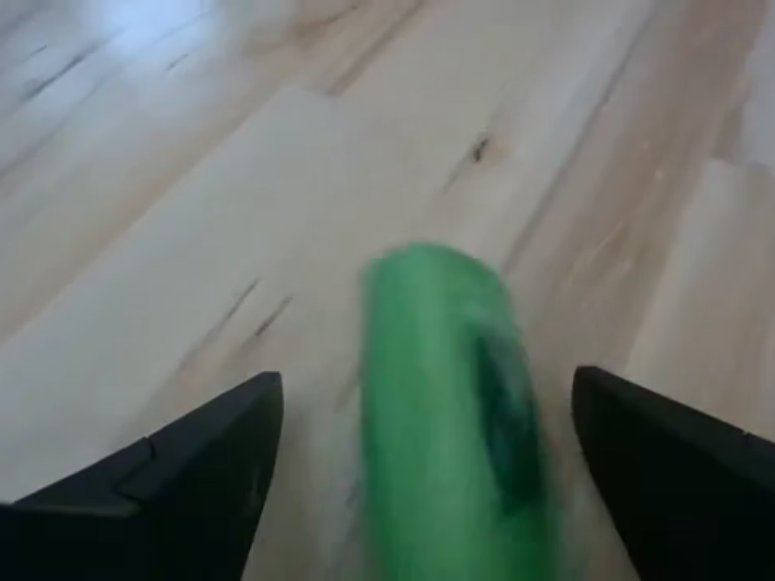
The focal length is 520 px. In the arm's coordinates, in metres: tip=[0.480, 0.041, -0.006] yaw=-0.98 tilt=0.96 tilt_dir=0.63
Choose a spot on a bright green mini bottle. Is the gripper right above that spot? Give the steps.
Bright green mini bottle: pixel (448, 405)
Going straight down, the gripper lands at: (434, 386)
Gap right in the image ≈ 0.001 m
Gap up in the image ≈ -0.013 m
Image right, in the arm's axes = (cos(yaw), sin(yaw)) = (cos(-0.98), sin(-0.98)) = (0.557, -0.830)
Image up, in the arm's axes = (-sin(yaw), cos(yaw)) = (0.830, 0.557)
Move = gap right * image right + gap up * image up = 0.001 * (0.557, -0.830) + (-0.013) * (0.830, 0.557) = (-0.010, -0.008) m
Goal = tip + move = (0.480, 0.041) + (-0.010, -0.008) = (0.470, 0.033) m
Distance to move = sqrt((-0.010)^2 + (-0.008)^2) = 0.013 m
Lined up (within 0.02 m)? 0.013 < 0.02, so yes
